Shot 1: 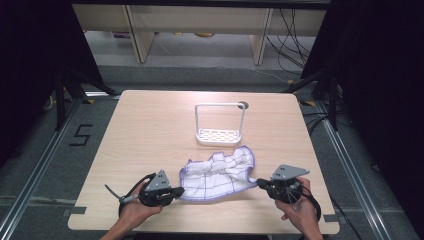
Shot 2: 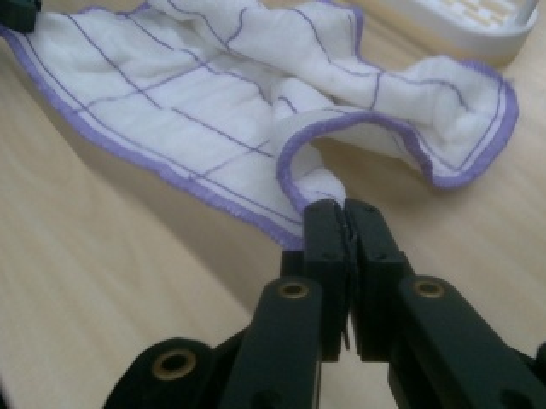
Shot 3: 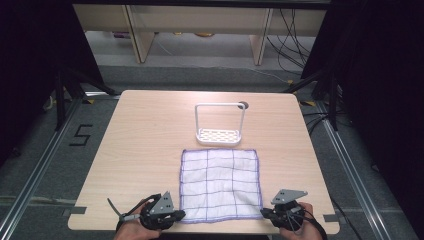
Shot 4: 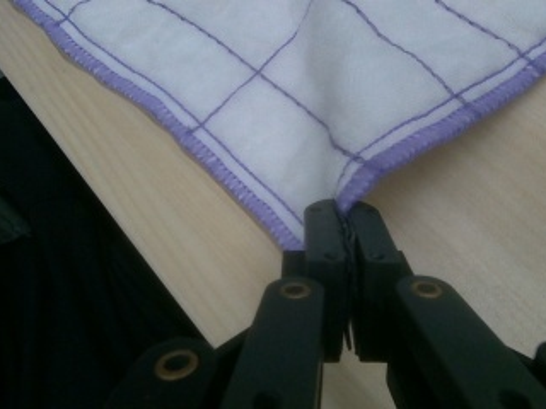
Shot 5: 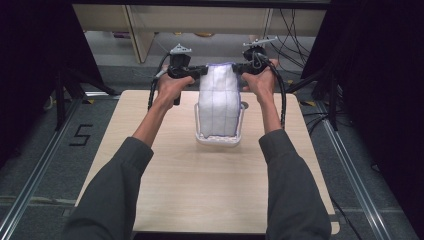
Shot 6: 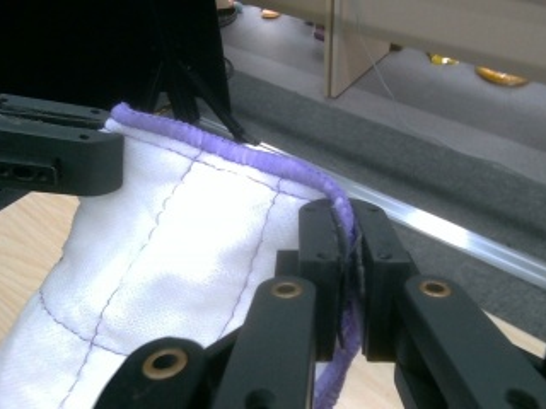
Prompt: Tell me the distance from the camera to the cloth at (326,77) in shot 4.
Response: 5.8 inches

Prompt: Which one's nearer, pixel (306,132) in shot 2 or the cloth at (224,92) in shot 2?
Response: Pixel (306,132) in shot 2

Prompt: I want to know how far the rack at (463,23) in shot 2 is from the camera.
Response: 8.7 inches

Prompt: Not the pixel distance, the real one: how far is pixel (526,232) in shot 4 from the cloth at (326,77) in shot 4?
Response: 3.6 inches

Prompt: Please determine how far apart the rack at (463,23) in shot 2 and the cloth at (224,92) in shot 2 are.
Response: 6.0 inches

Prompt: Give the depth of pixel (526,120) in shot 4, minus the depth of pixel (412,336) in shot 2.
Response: 2.7 inches

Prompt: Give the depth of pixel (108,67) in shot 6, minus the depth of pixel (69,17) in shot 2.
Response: 40.2 inches

